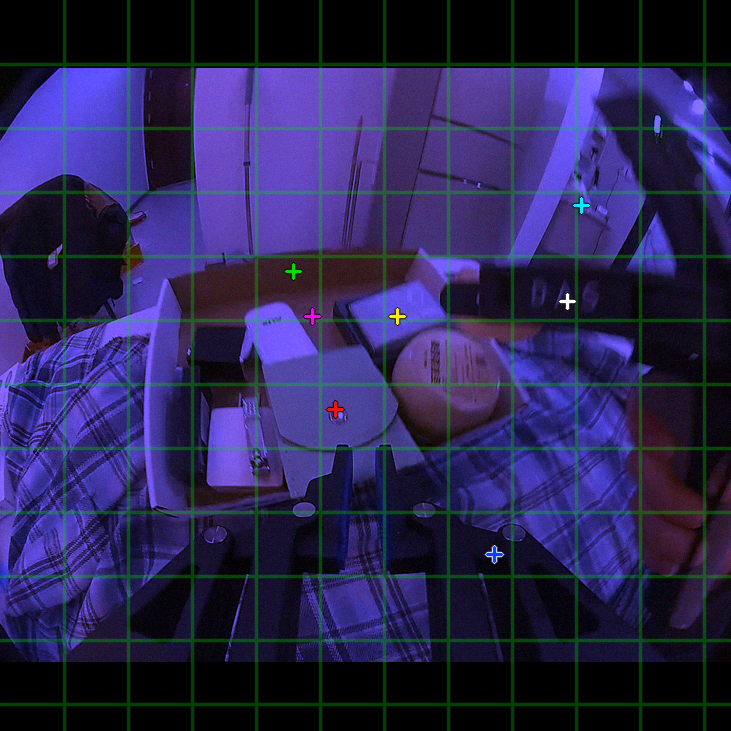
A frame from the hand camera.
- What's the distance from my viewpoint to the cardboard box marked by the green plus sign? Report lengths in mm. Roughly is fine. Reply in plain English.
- 242 millimetres, roughly.
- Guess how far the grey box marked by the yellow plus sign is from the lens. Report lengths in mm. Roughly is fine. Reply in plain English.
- Estimated at 215 millimetres.
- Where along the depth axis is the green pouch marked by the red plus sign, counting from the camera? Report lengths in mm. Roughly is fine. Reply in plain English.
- It's 158 millimetres away.
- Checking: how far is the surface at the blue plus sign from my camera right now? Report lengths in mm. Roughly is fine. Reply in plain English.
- Roughly 56 millimetres.
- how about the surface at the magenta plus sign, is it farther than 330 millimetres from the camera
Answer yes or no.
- No
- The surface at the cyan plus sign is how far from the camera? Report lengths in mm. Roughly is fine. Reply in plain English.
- About 1228 millimetres from the camera.
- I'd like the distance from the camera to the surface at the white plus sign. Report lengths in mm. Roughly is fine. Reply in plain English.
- I'd say 65 millimetres.
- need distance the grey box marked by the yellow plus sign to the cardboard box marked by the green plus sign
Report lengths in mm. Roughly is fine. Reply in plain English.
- approx 102 millimetres
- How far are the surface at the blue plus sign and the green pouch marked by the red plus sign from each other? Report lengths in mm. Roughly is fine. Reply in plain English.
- Best guess: 115 millimetres.
